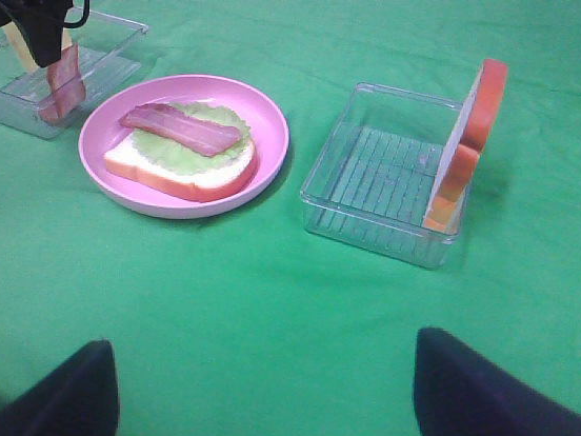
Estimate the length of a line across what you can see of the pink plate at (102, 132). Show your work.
Actual size: about 20.2 cm
Edges: (79, 146), (287, 146)
Size in pixels = 287 - 79 = 208 px
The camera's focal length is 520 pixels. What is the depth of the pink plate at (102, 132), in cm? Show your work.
Depth = focal length * actual size / size in pixels = 520 * 20.2 / 208 = 50.5 cm
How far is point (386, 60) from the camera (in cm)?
67.0
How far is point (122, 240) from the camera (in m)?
0.468
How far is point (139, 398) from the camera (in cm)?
37.4
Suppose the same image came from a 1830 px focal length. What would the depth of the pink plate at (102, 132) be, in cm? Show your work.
Depth = focal length * actual size / size in pixels = 1830 * 20.2 / 208 = 177.7 cm
